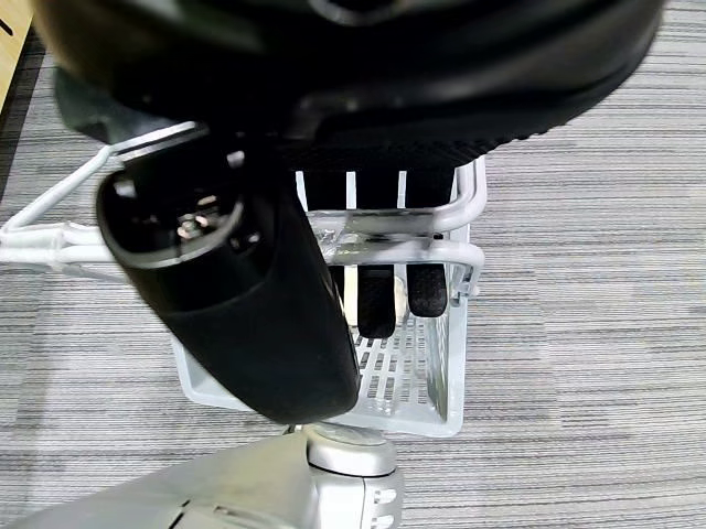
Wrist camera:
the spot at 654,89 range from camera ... 78.0 cm
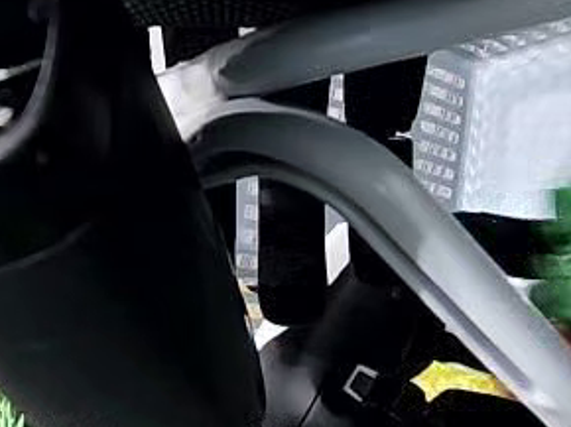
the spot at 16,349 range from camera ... 6.2 cm
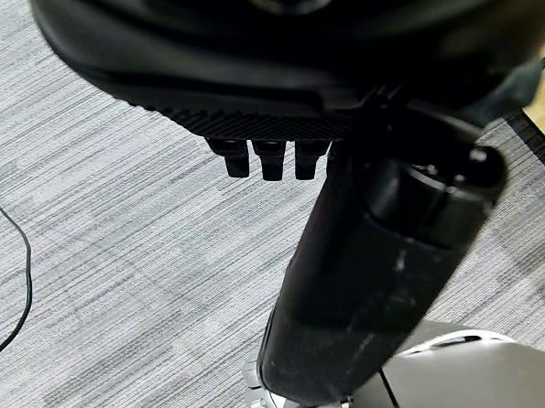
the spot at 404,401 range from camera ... 13.2 cm
